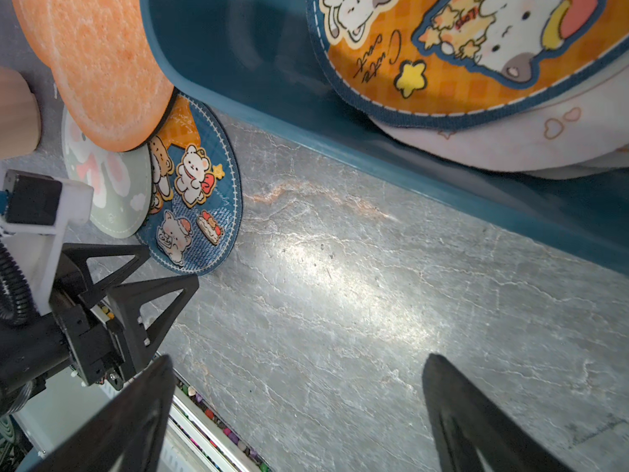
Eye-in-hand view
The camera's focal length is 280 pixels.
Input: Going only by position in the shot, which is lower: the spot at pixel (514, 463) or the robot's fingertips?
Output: The spot at pixel (514, 463) is lower in the shot.
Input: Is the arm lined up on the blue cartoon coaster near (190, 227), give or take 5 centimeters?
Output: Nope
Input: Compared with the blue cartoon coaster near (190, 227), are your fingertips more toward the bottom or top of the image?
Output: The fingertips are closer to the bottom edge than the blue cartoon coaster near (190, 227).
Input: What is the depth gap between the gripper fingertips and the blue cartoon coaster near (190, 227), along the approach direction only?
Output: The blue cartoon coaster near (190, 227) is 0.183 meters ahead.
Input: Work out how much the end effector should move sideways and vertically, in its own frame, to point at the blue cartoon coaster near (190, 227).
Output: The alignment correction needed for the blue cartoon coaster near (190, 227) in gripper coordinates is 0.106 meters left and 0.048 meters down.
